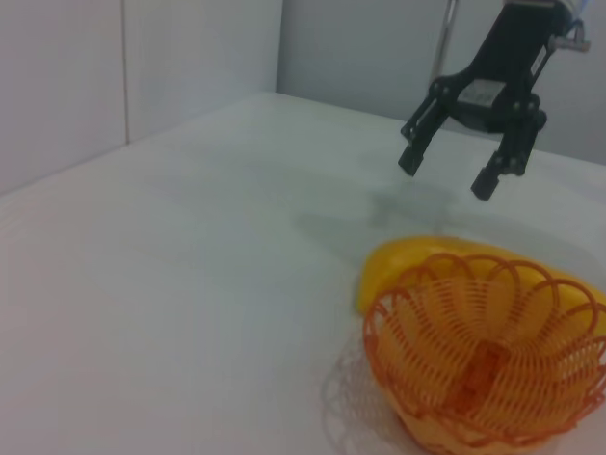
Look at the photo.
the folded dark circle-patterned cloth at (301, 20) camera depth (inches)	Not in frame.
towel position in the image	No towel in this image.
depth at pixel (543, 260) (inches)	22.0
